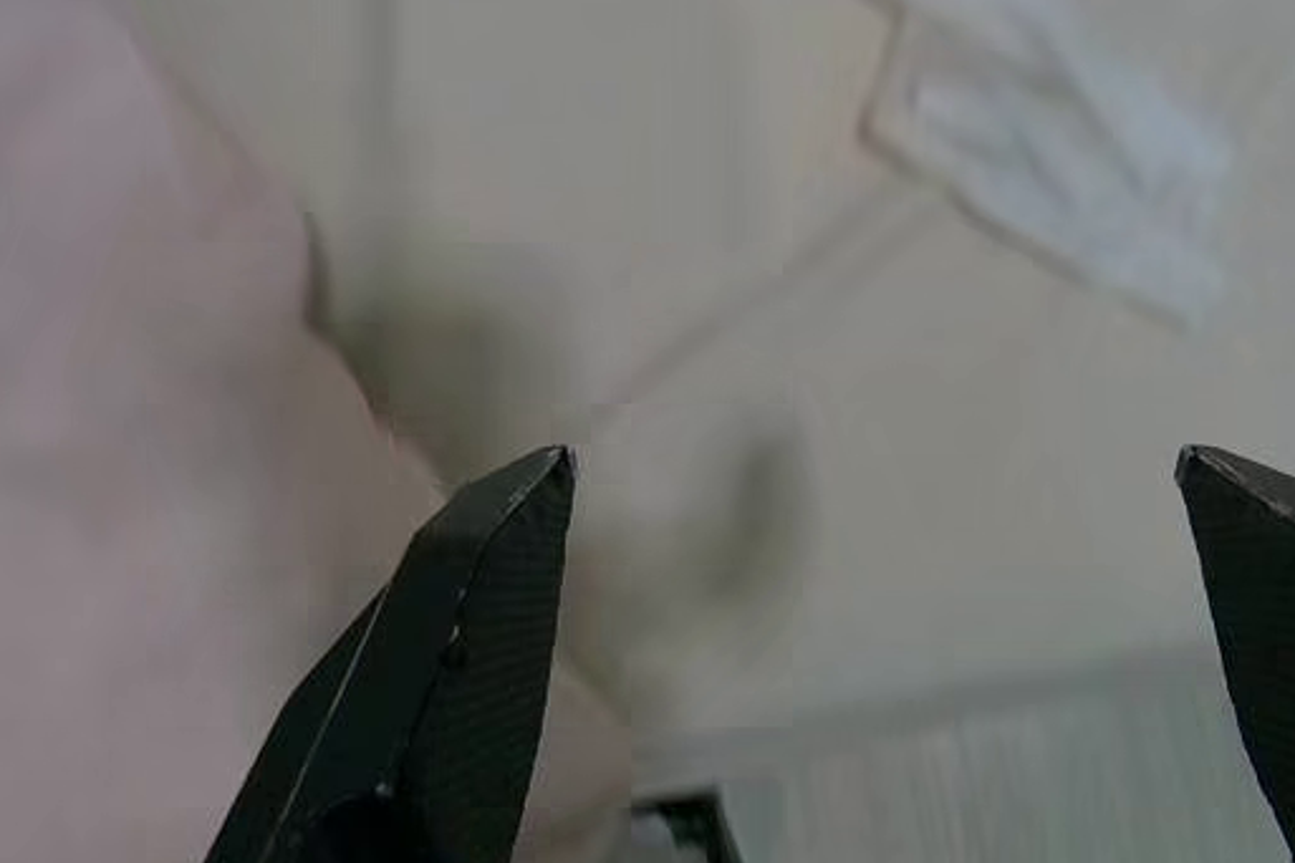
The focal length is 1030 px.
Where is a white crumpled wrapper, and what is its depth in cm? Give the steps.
Pixel: (1058, 162)
Edges: (978, 222), (1112, 54)
Apparent size = sqrt((1112 - 978)^2 + (222 - 54)^2) = 215 px
True size ≈ 6.3 cm
Depth = focal length * true size / apparent size = 1030 * 6.3 / 215 = 30.2 cm
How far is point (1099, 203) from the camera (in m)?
0.28
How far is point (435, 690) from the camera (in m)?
0.07
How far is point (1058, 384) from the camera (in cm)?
27.4
